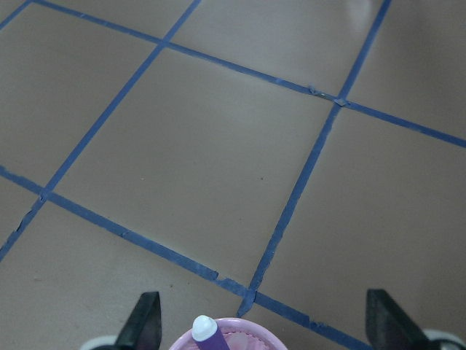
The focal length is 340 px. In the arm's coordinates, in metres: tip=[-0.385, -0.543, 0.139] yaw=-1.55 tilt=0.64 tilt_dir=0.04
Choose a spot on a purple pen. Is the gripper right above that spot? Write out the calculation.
Purple pen: at (207, 335)
Spot straight below the gripper: (255, 332)
Gap right in the picture ≈ -0.030 m
Gap up in the picture ≈ -0.012 m
Picture right, in the arm's axes = (cos(yaw), sin(yaw)) = (cos(-1.55), sin(-1.55)) = (0.021, -1.000)
Picture up, in the arm's axes = (-sin(yaw), cos(yaw)) = (1.000, 0.021)
Move = gap right × picture right + gap up × picture up = -0.030 × (0.021, -1.000) + (-0.012) × (1.000, 0.021) = (-0.013, 0.030) m
New position = tip + move = (-0.385, -0.543) + (-0.013, 0.030) = (-0.398, -0.513) m
Length of the move = √((-0.013)² + 0.030²) = 0.033 m
Lined up (within 0.02 m)? 0.033 ≥ 0.02, so no
